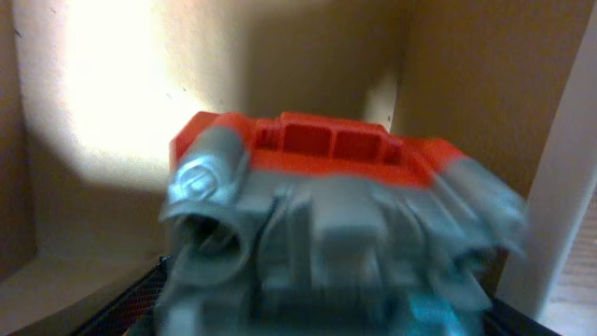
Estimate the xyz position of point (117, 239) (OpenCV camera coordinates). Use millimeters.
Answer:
(-97, 39, 163)

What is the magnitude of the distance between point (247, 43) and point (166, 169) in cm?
7.5

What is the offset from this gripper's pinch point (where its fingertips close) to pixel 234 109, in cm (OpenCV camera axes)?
(-3.0, -6.3, 5.6)

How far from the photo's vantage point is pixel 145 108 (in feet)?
0.48

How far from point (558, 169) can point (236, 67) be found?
127mm

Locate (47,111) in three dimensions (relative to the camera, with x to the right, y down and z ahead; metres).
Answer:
(-0.120, -0.027, 0.144)

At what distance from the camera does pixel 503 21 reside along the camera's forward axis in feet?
0.29

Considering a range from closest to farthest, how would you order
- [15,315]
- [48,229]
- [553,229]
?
[553,229] < [15,315] < [48,229]

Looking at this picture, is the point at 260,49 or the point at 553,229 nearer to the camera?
the point at 553,229

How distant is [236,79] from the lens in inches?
5.79

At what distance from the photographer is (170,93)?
0.15m

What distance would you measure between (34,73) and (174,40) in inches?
2.64

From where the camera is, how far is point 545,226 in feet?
0.23

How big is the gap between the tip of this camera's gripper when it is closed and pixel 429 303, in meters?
0.04

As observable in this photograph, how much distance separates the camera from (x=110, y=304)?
67 millimetres

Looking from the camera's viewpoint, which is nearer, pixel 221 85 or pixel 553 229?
pixel 553 229

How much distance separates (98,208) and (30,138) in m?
0.05

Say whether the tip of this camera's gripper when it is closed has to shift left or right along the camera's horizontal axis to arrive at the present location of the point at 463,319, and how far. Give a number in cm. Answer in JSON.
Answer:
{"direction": "right", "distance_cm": 3.6}

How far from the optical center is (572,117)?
0.07 m

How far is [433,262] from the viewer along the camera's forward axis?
6.3cm

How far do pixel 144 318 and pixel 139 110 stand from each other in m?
0.11

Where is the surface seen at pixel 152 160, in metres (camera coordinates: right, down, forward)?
(-0.073, -0.003, 0.154)

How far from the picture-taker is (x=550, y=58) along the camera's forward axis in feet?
0.23

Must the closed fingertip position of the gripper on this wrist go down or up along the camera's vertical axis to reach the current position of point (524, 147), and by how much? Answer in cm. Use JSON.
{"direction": "up", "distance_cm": 4.0}

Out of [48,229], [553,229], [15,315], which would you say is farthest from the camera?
[48,229]

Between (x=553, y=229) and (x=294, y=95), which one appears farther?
(x=294, y=95)

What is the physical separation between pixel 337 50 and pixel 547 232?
11.3cm
